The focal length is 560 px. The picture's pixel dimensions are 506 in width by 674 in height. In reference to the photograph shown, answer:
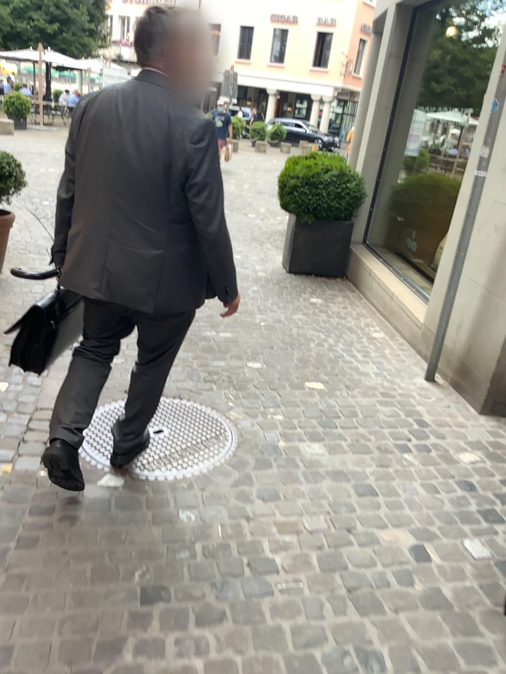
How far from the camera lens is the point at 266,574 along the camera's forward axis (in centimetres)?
176

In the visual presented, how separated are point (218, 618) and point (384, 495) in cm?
92

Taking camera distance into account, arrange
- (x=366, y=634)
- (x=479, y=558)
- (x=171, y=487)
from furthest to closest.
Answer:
(x=171, y=487)
(x=479, y=558)
(x=366, y=634)

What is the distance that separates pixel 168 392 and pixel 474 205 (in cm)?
199

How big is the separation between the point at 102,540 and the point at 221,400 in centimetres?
118

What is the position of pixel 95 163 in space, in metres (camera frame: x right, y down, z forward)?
(-0.48, -0.50, 1.69)

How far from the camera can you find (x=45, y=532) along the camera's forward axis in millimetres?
1839

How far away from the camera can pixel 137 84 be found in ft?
5.49

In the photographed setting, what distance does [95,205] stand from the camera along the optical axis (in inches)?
67.2

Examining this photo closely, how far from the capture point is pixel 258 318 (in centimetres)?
418

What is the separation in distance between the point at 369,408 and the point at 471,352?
731 mm

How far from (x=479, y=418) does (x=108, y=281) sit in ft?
6.98

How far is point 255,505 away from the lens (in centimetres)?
209

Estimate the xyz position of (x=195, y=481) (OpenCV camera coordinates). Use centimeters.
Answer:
(-22, 60, 220)

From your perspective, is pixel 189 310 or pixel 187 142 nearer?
pixel 187 142

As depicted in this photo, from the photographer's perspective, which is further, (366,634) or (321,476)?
(321,476)

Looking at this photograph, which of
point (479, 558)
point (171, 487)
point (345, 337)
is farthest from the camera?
point (345, 337)

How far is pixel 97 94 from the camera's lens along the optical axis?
65.8 inches

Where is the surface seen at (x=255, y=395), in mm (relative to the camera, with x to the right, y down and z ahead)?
(19, 352, 3008)

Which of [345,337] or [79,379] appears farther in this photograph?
[345,337]

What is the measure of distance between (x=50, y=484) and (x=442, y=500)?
59.4 inches

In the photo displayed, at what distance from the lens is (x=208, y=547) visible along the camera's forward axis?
1853mm

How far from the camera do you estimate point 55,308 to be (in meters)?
2.03
